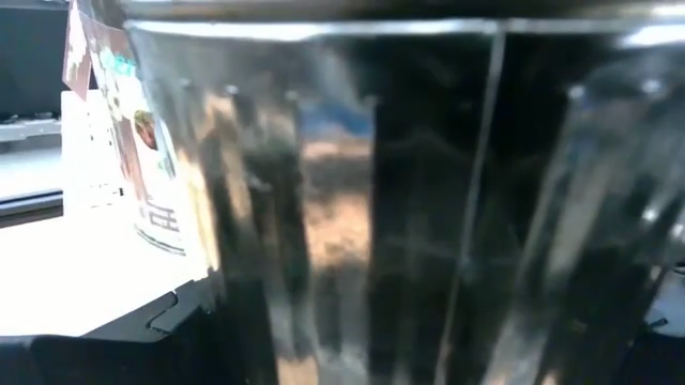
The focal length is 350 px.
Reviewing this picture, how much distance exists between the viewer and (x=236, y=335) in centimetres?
6.7

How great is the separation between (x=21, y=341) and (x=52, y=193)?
1.229ft

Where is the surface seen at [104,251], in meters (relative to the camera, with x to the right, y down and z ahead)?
(-0.088, 0.020, 0.125)

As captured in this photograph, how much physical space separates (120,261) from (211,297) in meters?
0.078

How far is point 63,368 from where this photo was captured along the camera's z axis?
0.039 m

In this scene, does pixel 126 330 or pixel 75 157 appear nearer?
pixel 126 330

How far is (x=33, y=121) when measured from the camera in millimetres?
1915

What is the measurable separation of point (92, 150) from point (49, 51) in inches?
90.30

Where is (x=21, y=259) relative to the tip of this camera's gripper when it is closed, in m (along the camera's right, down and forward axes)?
(-0.271, 0.032, 0.168)

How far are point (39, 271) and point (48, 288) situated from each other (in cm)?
2.3

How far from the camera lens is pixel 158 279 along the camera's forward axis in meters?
0.120

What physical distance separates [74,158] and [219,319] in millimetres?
155

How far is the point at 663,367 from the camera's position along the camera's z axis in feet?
0.178

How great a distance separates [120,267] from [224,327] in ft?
0.251

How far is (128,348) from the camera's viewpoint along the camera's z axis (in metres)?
0.050

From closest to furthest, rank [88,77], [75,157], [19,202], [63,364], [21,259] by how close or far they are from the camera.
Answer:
[63,364] → [88,77] → [75,157] → [21,259] → [19,202]

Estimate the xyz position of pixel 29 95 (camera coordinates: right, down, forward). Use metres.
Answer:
(-1.715, -0.545, 1.863)

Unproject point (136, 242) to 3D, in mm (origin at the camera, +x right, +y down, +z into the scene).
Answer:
(-80, 18, 132)

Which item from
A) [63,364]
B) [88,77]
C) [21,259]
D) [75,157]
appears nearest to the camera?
[63,364]

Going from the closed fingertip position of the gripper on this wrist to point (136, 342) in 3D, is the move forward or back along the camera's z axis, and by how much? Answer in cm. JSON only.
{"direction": "back", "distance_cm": 5.7}

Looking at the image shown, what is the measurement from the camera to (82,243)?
0.418ft

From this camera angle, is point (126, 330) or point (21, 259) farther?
point (21, 259)

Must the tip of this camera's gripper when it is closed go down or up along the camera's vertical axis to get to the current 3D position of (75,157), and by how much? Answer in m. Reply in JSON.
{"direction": "up", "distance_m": 0.038}

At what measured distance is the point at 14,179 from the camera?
1.637 meters

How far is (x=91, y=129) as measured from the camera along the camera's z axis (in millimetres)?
192

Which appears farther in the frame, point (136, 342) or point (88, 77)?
point (88, 77)

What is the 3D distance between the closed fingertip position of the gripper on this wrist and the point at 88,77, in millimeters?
128
